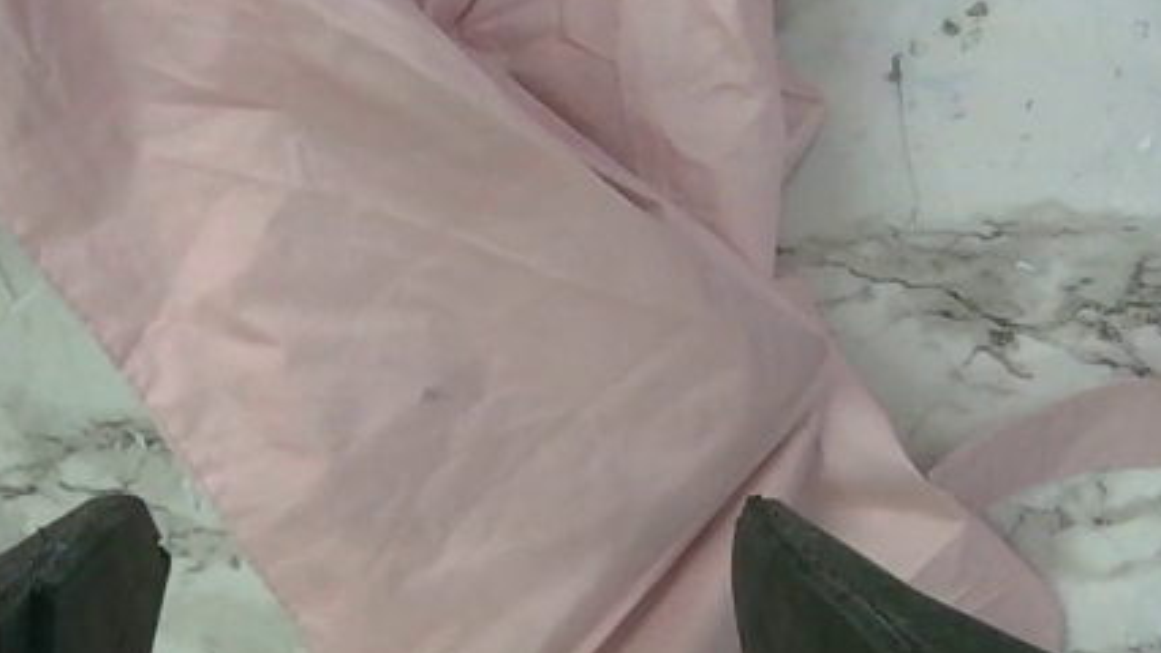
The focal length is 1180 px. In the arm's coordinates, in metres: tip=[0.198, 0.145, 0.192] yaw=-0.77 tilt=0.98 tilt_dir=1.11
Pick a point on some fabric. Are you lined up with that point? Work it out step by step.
Fabric: at (376, 112)
Where the gripper would land if lowered vertically: (656, 483)
Offset right in the picture ≈ -0.041 m
Offset up in the picture ≈ 0.069 m
Picture right, in the arm's axes = (cos(yaw), sin(yaw)) = (cos(-0.77), sin(-0.77)) = (0.718, -0.696)
Picture up, in the arm's axes = (-sin(yaw), cos(yaw)) = (0.696, 0.718)
Move = offset right × picture right + offset up × picture up = -0.041 × (0.718, -0.696) + 0.069 × (0.696, 0.718) = (0.019, 0.078) m
Goal = tip + move = (0.198, 0.145) + (0.019, 0.078) = (0.217, 0.223) m
Length of the move = √(0.019² + 0.078²) = 0.080 m
Lined up (within 0.02 m)? 0.080 ≥ 0.02, so no
